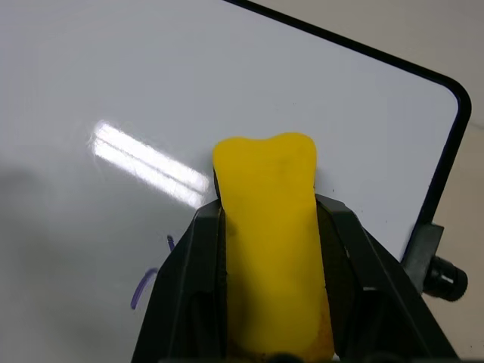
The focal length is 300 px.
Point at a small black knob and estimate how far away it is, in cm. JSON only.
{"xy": [446, 281], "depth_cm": 9.6}
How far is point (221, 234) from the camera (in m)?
0.084
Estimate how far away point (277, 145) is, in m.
0.104
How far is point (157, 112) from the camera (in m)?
0.125
